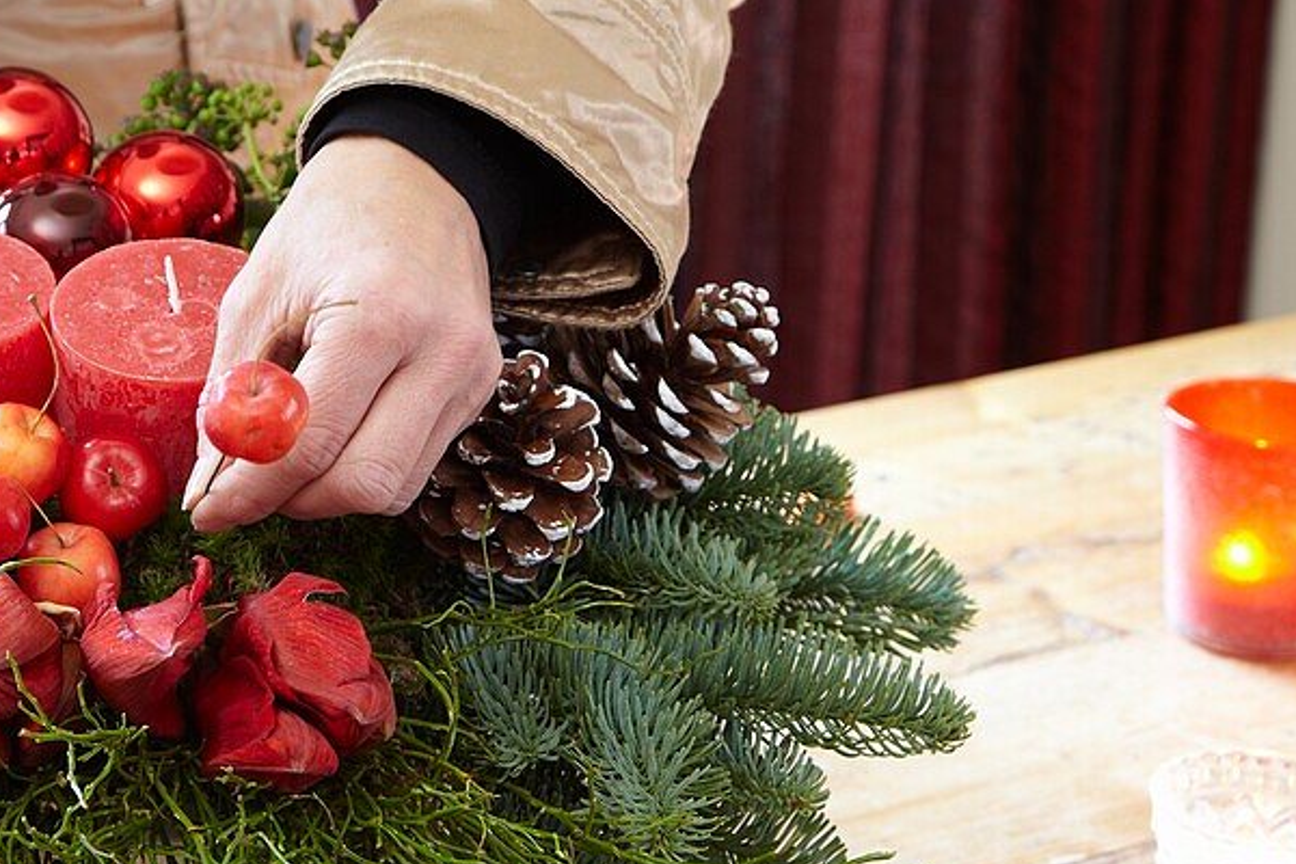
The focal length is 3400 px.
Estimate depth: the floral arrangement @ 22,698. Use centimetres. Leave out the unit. 79.3
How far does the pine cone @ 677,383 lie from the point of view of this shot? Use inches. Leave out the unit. 37.2
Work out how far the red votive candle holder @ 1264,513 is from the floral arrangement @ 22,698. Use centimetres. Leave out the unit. 53.6
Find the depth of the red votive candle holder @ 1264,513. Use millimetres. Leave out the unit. 1152
